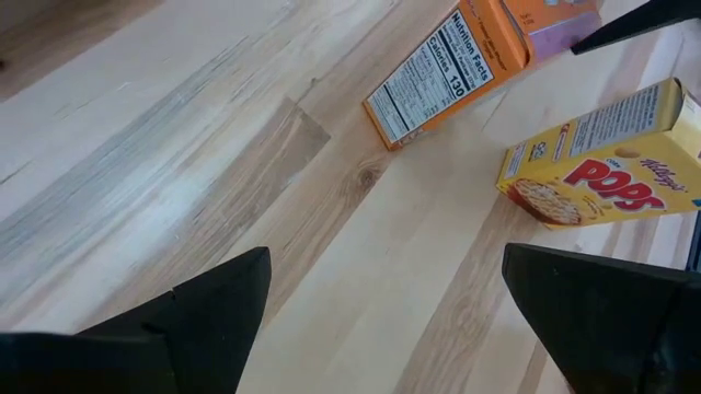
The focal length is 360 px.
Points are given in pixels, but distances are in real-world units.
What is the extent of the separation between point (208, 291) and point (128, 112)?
179 millimetres

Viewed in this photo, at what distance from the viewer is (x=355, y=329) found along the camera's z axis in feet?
0.737

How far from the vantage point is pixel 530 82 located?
335 mm

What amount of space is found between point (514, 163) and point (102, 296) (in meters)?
0.283

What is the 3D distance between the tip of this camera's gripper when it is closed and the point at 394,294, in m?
0.138

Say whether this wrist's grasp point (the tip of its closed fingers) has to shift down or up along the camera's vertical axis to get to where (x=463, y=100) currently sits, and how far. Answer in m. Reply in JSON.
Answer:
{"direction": "up", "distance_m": 0.072}

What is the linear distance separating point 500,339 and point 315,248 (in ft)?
0.510

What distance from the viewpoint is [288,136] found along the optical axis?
234mm

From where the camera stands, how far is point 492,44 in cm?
16.2

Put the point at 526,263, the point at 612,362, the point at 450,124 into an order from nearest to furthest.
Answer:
the point at 612,362
the point at 526,263
the point at 450,124

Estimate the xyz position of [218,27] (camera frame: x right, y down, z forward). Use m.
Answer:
(-0.086, -0.110, 0.226)

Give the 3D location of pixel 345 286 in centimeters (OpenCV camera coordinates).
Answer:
(-0.5, 5.6, 22.9)

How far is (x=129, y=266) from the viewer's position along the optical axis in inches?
7.46

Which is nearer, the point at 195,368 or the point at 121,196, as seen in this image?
the point at 195,368

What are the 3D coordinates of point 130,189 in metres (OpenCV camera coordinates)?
(-0.126, -0.006, 0.199)

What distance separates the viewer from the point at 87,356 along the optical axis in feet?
0.147

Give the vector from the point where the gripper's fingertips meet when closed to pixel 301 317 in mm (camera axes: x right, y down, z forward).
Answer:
(-41, 53, 107)

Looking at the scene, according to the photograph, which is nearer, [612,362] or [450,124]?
[612,362]

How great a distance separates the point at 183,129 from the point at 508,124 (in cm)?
25.8

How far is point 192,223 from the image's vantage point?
208 millimetres

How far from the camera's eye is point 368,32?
0.889 ft

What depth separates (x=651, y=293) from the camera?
0.062 metres

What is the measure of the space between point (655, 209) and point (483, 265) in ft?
0.376

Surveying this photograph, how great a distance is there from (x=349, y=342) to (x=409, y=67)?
171 mm

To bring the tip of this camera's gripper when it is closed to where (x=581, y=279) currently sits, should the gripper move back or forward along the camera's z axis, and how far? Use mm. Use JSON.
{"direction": "back", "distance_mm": 35}

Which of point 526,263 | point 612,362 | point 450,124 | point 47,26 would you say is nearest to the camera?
point 612,362

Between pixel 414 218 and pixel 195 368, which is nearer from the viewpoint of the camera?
pixel 195 368
